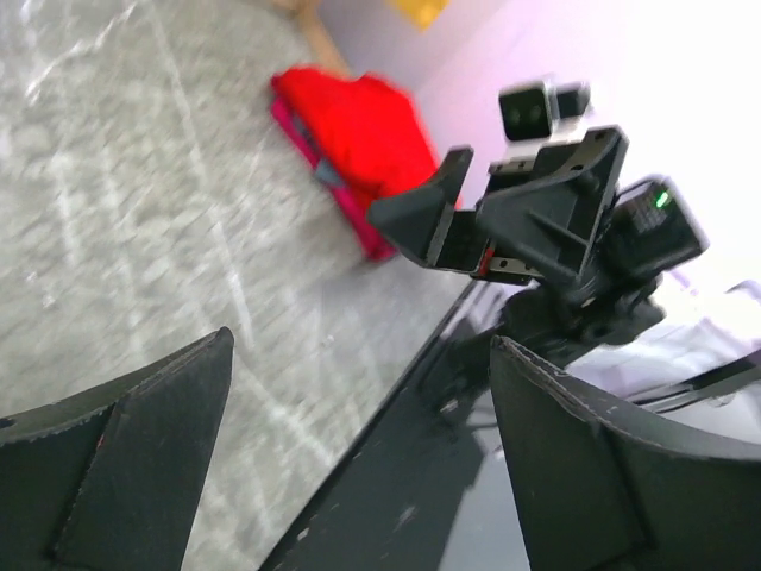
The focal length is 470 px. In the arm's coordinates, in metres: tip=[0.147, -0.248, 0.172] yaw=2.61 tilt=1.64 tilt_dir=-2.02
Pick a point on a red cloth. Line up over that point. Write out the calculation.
Red cloth: pixel (360, 121)
Going straight down, the gripper lands at: (117, 477)
Gap right in the image ≈ 0.073 m
Gap up in the image ≈ 0.408 m
Image right, in the arm's axes = (cos(yaw), sin(yaw)) = (cos(2.61), sin(2.61)) = (-0.862, 0.507)
Image up, in the arm's axes = (-sin(yaw), cos(yaw)) = (-0.507, -0.862)
Move = gap right × image right + gap up × image up = 0.073 × (-0.862, 0.507) + 0.408 × (-0.507, -0.862) = (-0.270, -0.315) m
Goal = tip + move = (0.147, -0.248) + (-0.270, -0.315) = (-0.123, -0.563) m
Distance to move = √((-0.270)² + (-0.315)²) = 0.415 m
Lined up before moving (within 0.02 m)? 0.415 ≥ 0.02, so no
